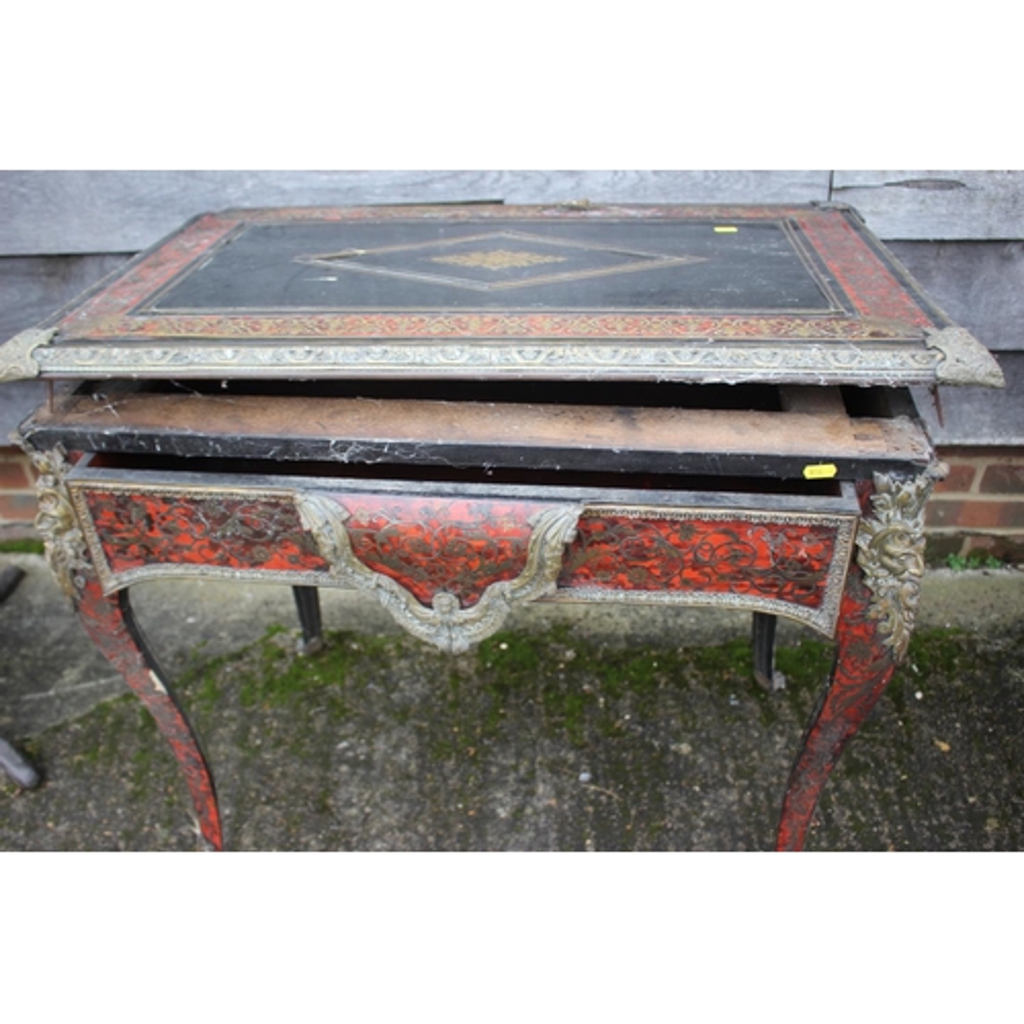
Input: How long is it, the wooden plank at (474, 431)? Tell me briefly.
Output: Around 0.84 meters long.
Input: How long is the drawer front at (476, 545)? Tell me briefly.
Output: 0.73 meters end to end.
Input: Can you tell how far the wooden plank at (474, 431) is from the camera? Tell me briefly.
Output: Somewhere near 1.34 meters.
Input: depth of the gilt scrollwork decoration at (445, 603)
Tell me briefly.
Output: 1.39 meters, roughly.
